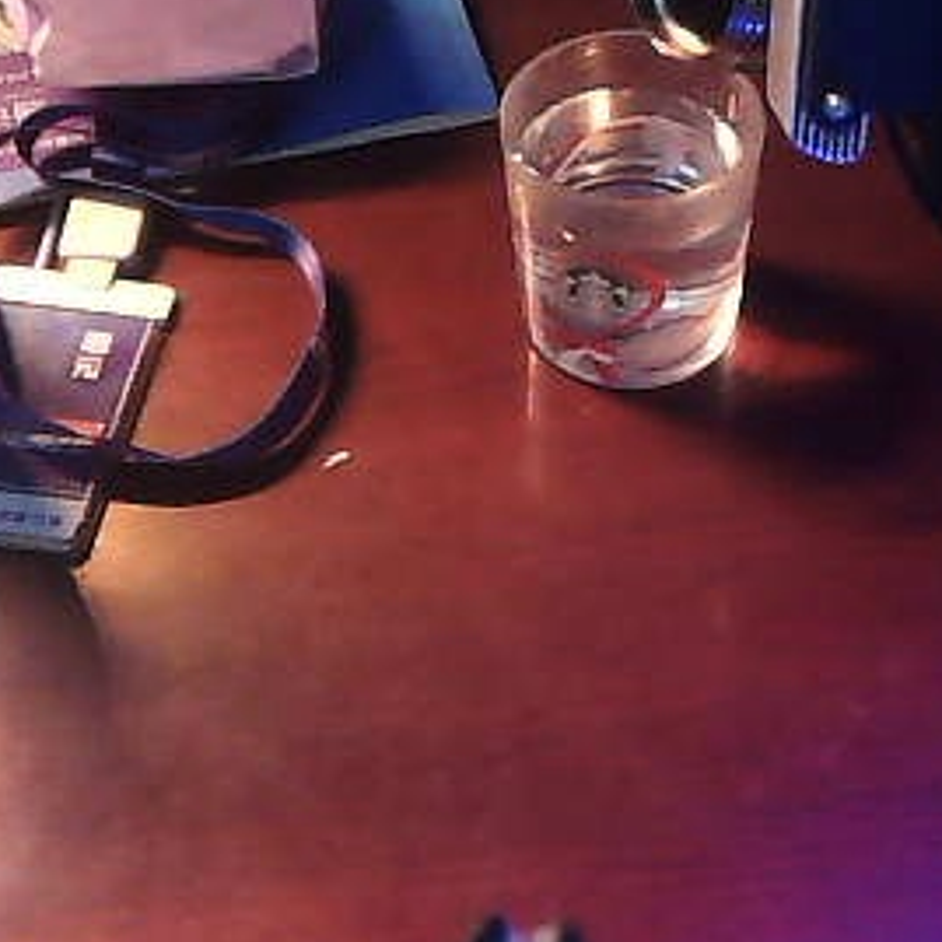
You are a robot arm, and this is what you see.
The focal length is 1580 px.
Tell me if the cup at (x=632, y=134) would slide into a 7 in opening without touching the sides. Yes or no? yes
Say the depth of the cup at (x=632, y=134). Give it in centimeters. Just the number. 49.1
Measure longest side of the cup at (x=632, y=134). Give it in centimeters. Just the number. 11.2
